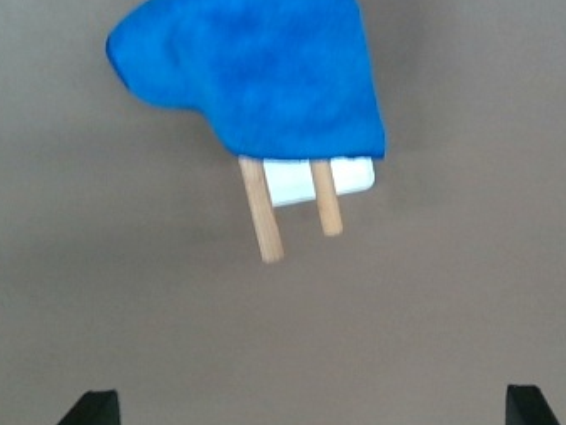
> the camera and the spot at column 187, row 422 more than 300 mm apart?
Yes
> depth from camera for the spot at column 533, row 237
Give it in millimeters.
About 550 mm.
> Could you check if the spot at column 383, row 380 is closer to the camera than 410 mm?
No
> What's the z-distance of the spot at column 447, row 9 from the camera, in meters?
Somewhere near 0.499 m.
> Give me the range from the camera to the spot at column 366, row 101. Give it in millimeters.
Depth: 449 mm.
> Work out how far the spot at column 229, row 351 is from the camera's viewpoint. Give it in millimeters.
Its depth is about 619 mm.
